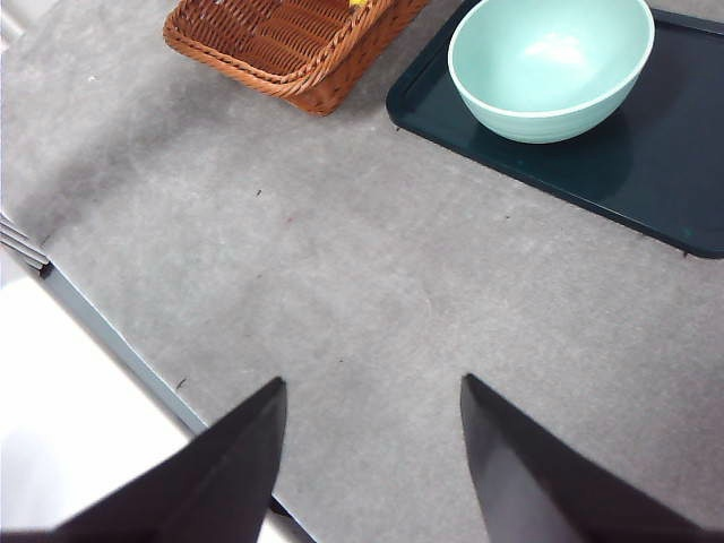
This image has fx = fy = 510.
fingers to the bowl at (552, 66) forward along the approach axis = 28.8 cm.
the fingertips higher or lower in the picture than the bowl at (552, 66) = Lower.
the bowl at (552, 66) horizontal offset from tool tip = 12.9 cm to the right.
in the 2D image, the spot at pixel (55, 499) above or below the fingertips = Below.
